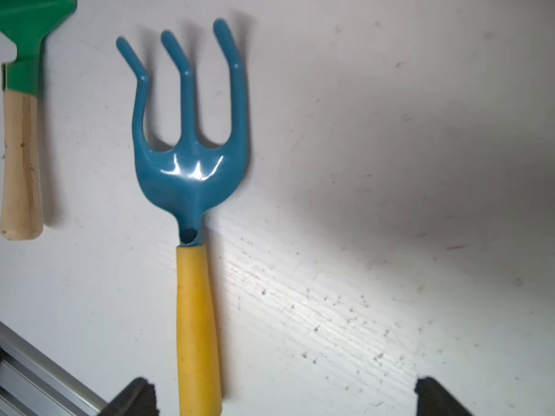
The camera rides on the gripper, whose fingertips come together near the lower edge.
pre-approach fingertip alignment for the wooden handle at (21, 100)	left: 0.167 m and up: 0.061 m
lateral move to align with the yellow handle at (198, 339)	left: 0.049 m
the wooden handle at (21, 100) axial distance ahead of gripper	0.144 m
end effector to the yellow handle at (198, 339) axial	0.070 m
